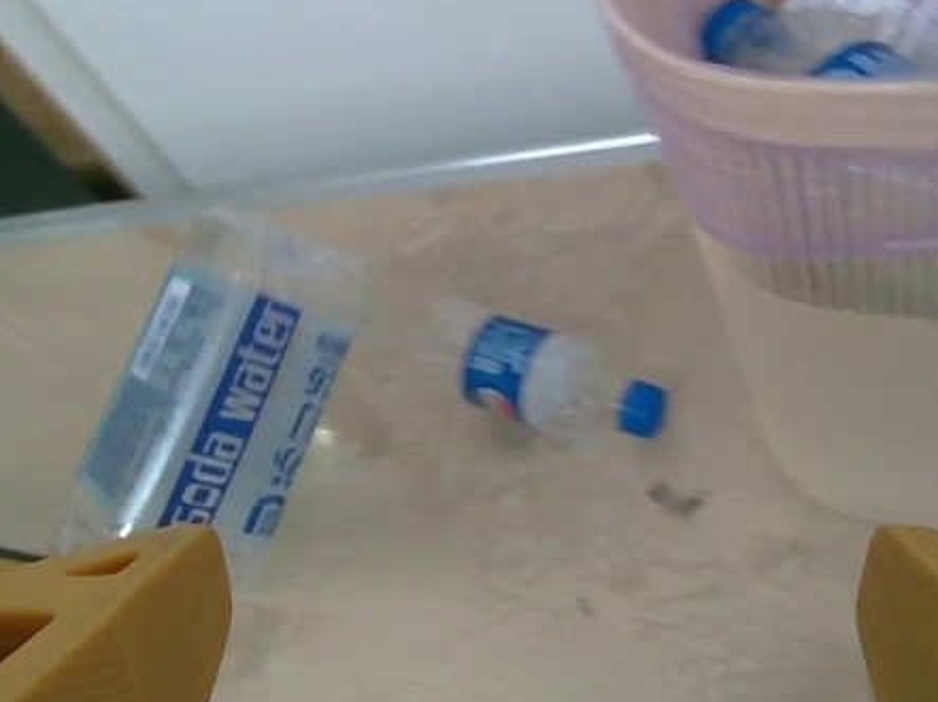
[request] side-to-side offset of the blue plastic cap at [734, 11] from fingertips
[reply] right 7.6 centimetres
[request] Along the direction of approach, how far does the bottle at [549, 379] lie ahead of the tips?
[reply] 32.1 centimetres
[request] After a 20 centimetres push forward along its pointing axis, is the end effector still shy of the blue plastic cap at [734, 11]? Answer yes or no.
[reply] yes
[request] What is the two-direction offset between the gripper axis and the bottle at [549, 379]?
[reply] right 0.2 centimetres and down 19.7 centimetres
